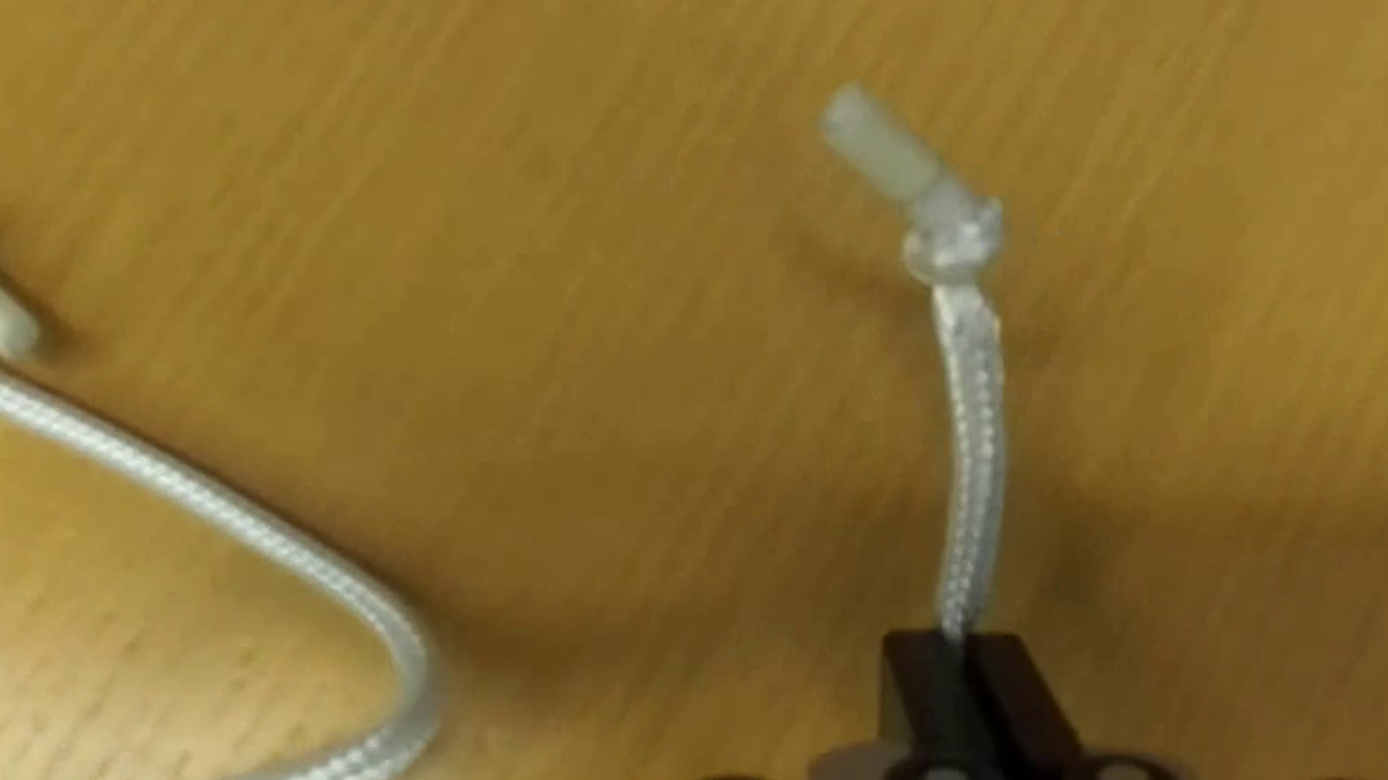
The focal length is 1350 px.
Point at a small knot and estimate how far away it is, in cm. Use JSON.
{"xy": [950, 254], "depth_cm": 18.0}
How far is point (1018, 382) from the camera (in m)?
0.204
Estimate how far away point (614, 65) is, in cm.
20.2
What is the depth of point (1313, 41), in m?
0.217
